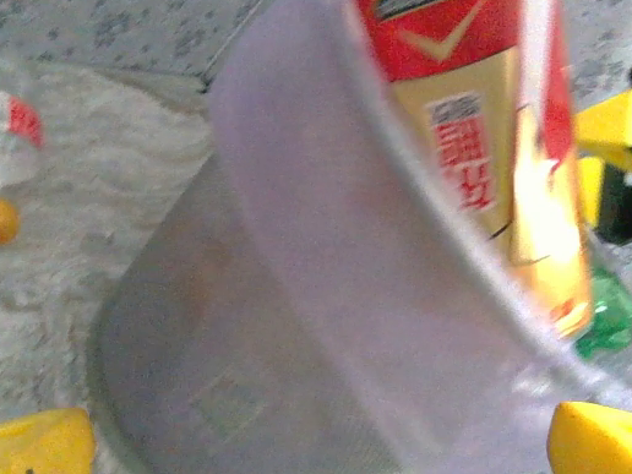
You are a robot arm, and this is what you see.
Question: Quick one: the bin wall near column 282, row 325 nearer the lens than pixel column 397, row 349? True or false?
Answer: False.

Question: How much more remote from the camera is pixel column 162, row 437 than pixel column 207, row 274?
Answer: 3.9 cm.

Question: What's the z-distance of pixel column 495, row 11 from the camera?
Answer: 14.3 cm.

